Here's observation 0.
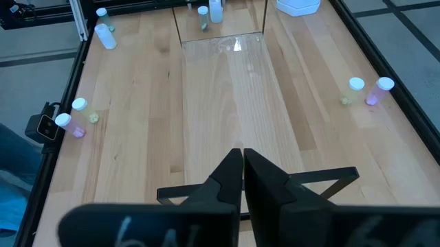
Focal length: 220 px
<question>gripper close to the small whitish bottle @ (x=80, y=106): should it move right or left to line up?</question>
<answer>left</answer>
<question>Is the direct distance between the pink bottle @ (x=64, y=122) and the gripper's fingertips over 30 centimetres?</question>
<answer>yep</answer>
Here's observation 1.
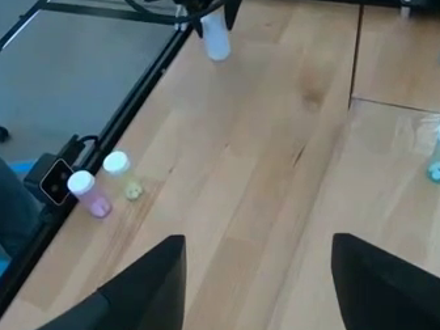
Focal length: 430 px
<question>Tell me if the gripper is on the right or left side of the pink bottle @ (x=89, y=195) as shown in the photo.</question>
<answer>right</answer>
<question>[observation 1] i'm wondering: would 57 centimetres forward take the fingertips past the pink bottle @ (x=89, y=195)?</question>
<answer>yep</answer>
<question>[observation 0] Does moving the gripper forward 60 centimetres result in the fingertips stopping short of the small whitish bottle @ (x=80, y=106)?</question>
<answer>nope</answer>
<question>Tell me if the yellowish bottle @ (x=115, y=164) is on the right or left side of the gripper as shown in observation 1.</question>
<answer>left</answer>
